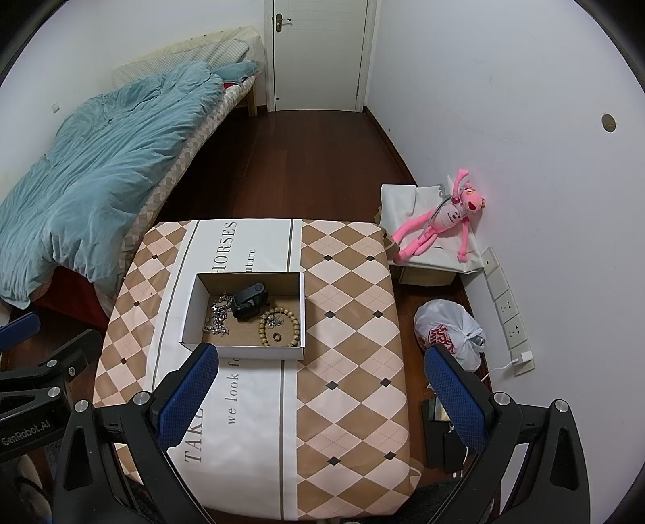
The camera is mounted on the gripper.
- Which way would a fan aimed from the pink plush toy at the black wristband push the air, left or right as seen by the camera?
= left
- If someone pokes the right side of the black wristband from the camera's perspective, does it slide closer or farther with respect to the pink plush toy?
= farther
- To set a sponge in the same half of the image as the part of the white plastic bag at (448, 335), should the robot put it in the left or right half?
= right
